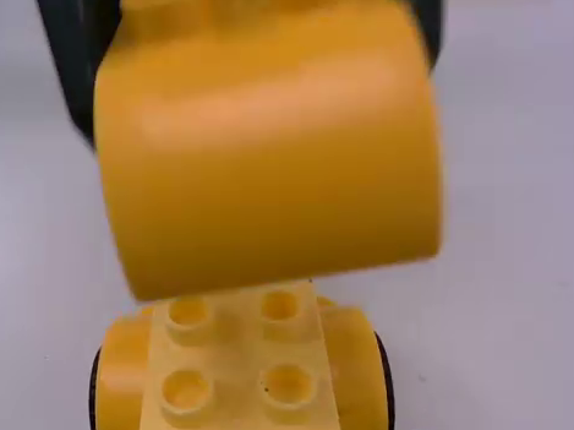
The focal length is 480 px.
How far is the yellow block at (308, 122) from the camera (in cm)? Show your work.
Actual size ≈ 3.1 cm
Endpoints: (97, 149), (432, 107)
Size in pixels = √((432 - 97)² + (149 - 107)²) = 338 px
Depth = focal length × actual size / size in pixels = 480 × 3.1 / 338 = 4.4 cm
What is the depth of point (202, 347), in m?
0.085
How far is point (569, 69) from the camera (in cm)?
23.9
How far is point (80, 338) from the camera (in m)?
0.142
